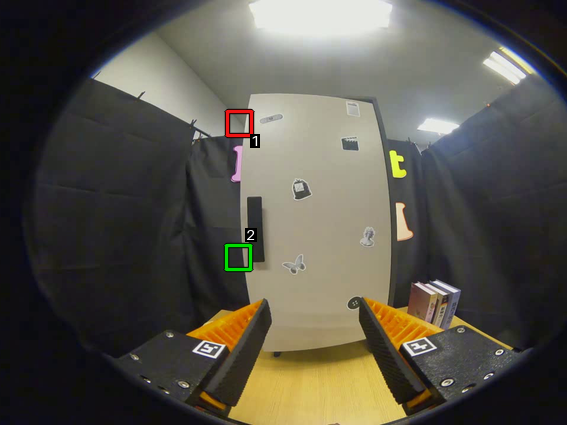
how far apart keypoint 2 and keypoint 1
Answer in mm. 2672 millimetres
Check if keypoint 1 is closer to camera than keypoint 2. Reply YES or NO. NO
